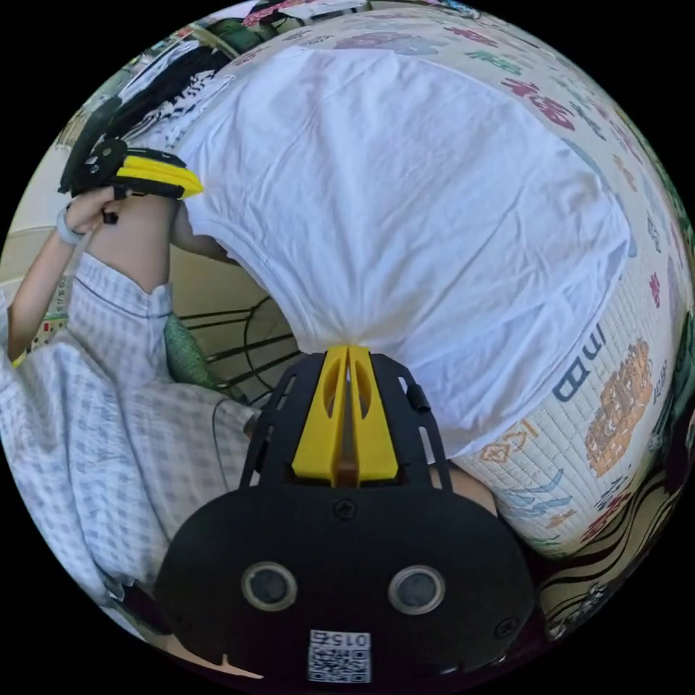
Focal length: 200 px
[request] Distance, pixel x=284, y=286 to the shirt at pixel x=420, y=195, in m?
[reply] 0.144
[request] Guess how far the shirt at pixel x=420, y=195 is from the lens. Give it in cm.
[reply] 11.8
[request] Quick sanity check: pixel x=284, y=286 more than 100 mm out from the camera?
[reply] Yes.
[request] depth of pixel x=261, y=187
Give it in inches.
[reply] 6.3
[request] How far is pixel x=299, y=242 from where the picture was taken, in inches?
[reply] 6.4
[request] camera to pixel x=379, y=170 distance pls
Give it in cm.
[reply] 12.3
